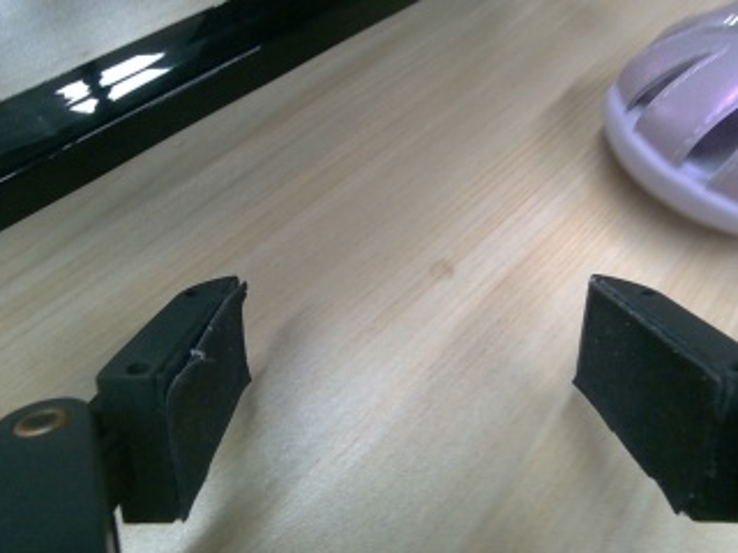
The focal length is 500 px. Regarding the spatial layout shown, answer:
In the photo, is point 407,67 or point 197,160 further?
point 407,67

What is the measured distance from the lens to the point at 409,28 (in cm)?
18.0

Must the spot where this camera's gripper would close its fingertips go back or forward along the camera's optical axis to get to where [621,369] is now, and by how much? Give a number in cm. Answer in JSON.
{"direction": "back", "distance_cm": 3.0}

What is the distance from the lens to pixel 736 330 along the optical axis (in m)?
0.124

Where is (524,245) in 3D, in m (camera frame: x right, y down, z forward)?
(0.042, -0.008, 0.135)

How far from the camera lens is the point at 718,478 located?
2.63 inches

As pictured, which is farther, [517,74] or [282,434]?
[517,74]

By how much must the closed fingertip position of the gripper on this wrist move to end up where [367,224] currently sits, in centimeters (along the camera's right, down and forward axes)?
(-0.9, -2.2, 2.2)

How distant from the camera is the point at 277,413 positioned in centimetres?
10.9

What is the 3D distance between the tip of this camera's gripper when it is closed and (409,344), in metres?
0.010

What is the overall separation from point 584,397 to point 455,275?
4.1 cm

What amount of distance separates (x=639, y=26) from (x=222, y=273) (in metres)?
0.180

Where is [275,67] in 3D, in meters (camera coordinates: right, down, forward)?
(-0.030, -0.067, 0.160)

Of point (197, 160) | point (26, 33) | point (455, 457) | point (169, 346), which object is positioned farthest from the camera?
point (26, 33)

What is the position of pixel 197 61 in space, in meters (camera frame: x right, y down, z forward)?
(-0.051, -0.063, 0.146)

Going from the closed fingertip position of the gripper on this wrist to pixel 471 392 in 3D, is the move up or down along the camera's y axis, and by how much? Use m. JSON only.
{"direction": "down", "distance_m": 0.019}

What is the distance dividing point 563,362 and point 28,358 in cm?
12.3

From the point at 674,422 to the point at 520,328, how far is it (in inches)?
2.01

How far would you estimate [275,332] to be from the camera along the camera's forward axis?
0.388 feet

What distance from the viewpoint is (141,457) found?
0.065 metres

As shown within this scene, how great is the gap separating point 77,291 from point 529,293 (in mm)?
112

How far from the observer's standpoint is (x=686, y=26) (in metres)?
0.128

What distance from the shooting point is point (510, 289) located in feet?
0.419

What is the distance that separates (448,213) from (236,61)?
0.079 m

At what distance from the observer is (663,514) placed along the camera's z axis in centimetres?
10.1

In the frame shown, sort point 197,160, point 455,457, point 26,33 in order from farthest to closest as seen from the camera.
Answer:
1. point 26,33
2. point 197,160
3. point 455,457

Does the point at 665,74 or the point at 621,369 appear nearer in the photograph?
the point at 621,369
